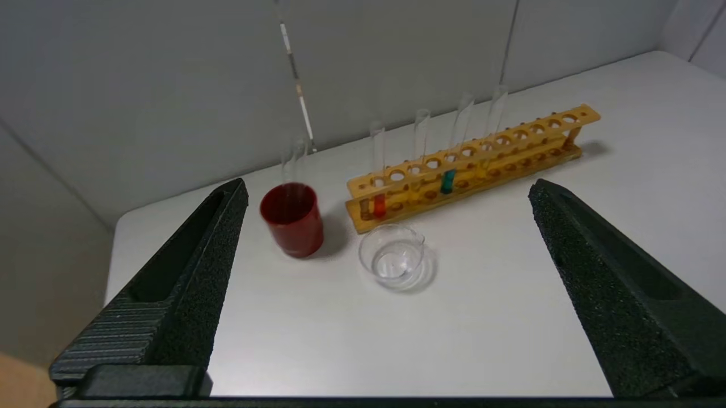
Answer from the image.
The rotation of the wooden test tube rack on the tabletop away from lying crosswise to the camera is 20 degrees.
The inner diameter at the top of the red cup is 0.07 meters.
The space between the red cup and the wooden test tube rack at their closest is 0.05 meters.
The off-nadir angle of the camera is 40 degrees.
